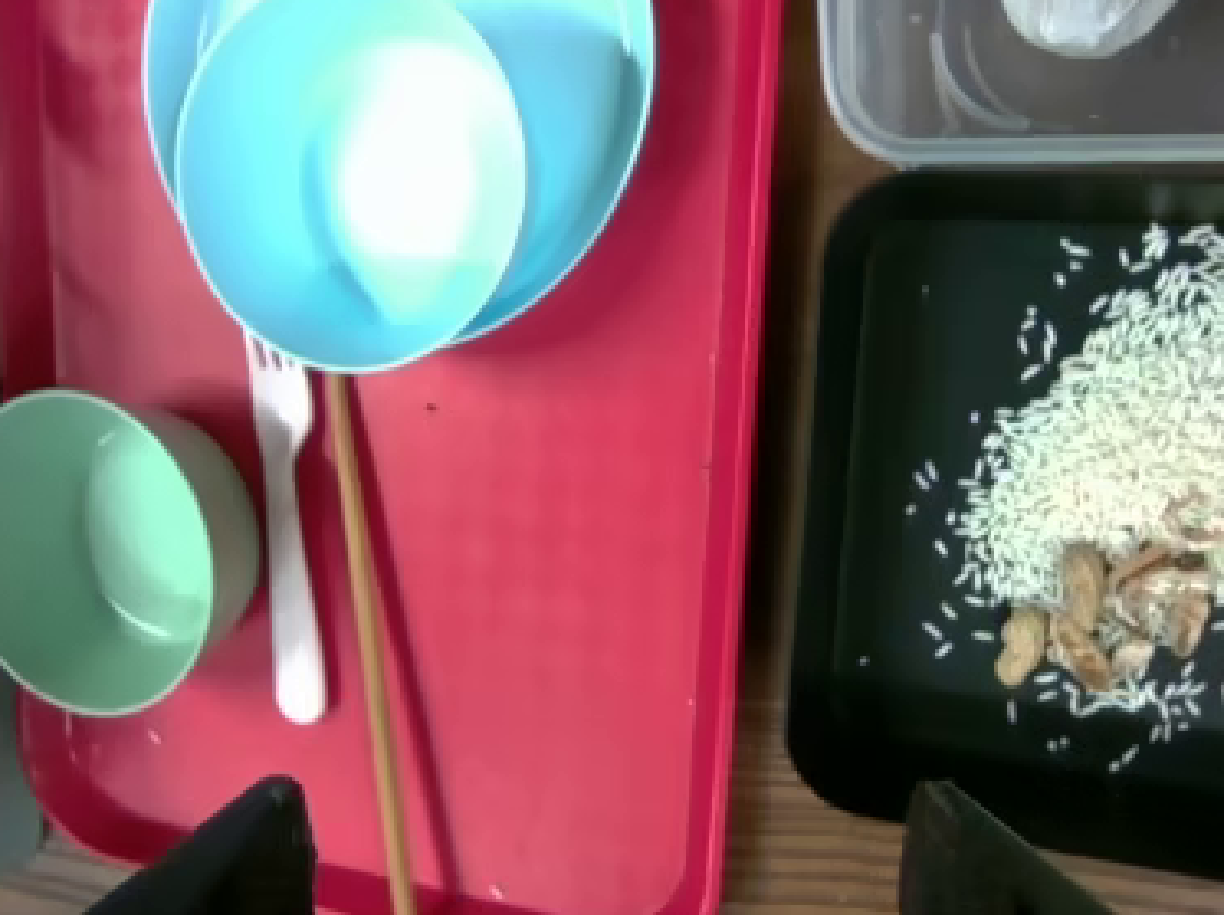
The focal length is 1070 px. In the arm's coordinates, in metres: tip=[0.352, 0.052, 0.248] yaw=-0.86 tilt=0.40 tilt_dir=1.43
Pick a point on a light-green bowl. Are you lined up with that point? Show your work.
Light-green bowl: pixel (100, 493)
Spot straight below the gripper: (820, 457)
Offset right in the picture ≈ -0.281 m
Offset up in the picture ≈ -0.031 m
Picture right, in the arm's axes = (cos(yaw), sin(yaw)) = (cos(-0.86), sin(-0.86)) = (0.652, -0.758)
Picture up, in the arm's axes = (-sin(yaw), cos(yaw)) = (0.758, 0.652)
Move = offset right × picture right + offset up × picture up = -0.281 × (0.652, -0.758) + (-0.031) × (0.758, 0.652) = (-0.207, 0.193) m
Goal = tip + move = (0.352, 0.052) + (-0.207, 0.193) = (0.145, 0.245) m
Length of the move = √((-0.207)² + 0.193²) = 0.283 m
Lined up (within 0.02 m)? 0.283 ≥ 0.02, so no
